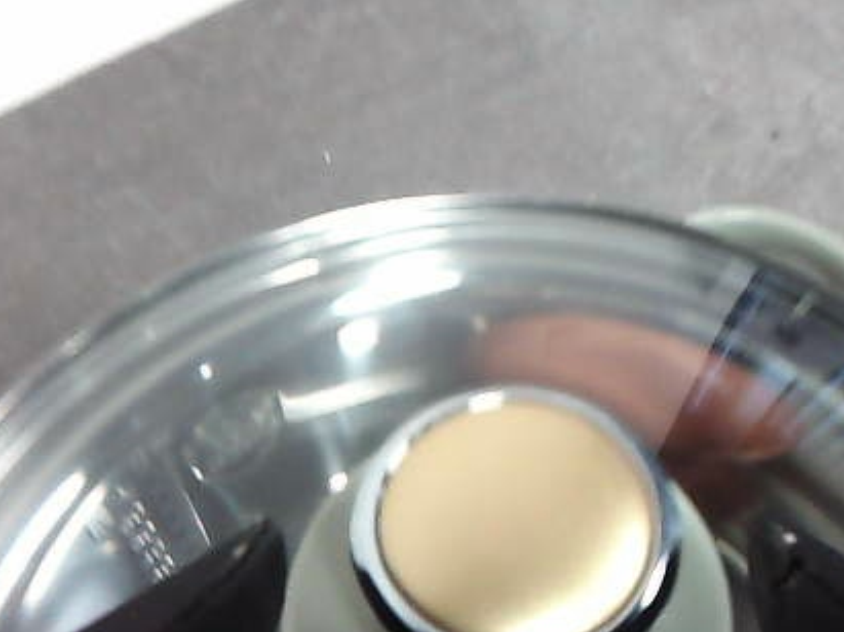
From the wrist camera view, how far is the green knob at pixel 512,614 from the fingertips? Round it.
0.01 meters.

